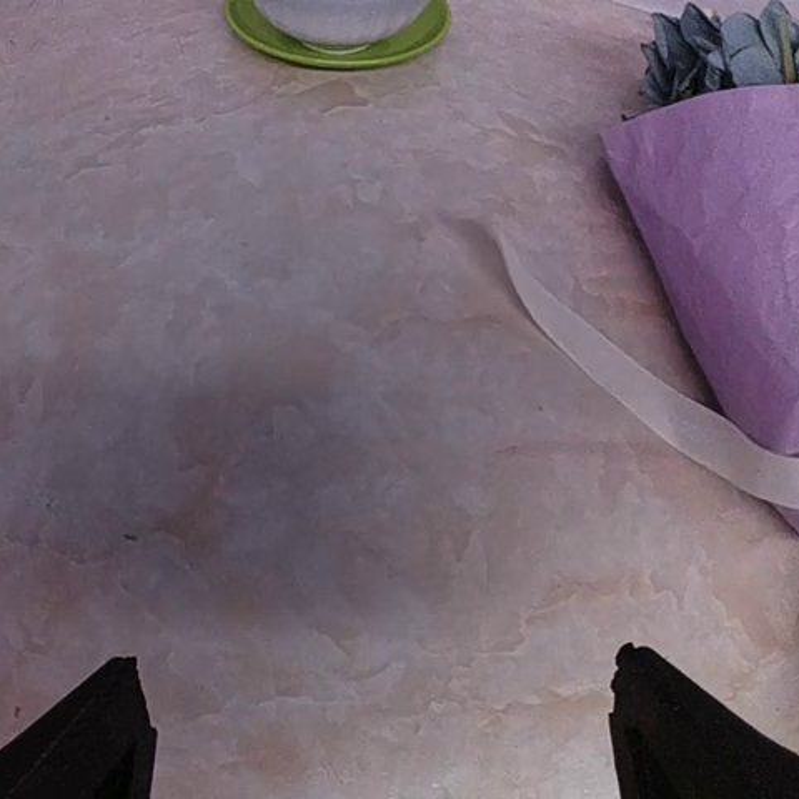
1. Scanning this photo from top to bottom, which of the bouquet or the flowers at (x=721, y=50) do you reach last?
The bouquet
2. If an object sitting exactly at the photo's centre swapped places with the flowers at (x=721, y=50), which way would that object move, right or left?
Right
